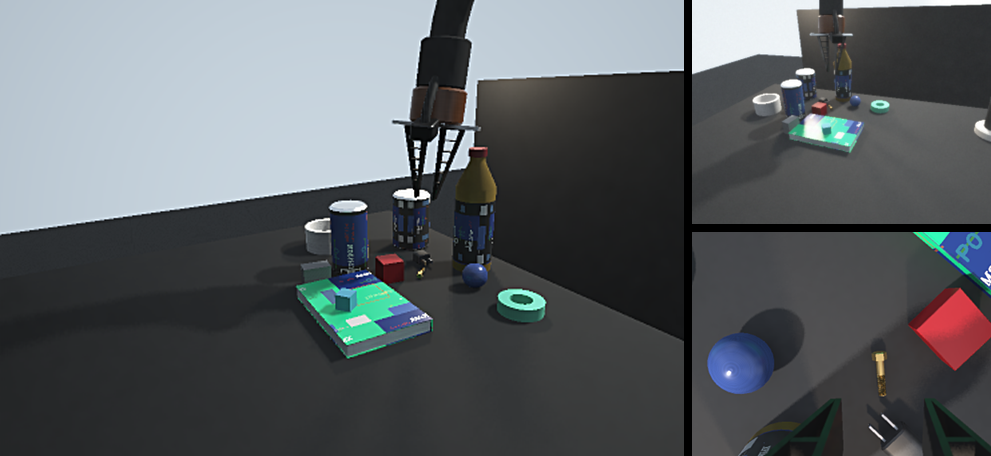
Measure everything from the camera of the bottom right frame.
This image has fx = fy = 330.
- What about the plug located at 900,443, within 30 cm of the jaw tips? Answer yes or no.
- Yes
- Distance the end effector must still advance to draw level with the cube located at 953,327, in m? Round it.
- 0.11 m
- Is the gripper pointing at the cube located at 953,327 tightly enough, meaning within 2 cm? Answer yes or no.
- No
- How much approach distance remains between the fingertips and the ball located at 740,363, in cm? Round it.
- 10 cm
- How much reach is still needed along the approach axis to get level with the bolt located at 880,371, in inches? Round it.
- 5 in
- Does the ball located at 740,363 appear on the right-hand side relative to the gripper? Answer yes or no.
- No
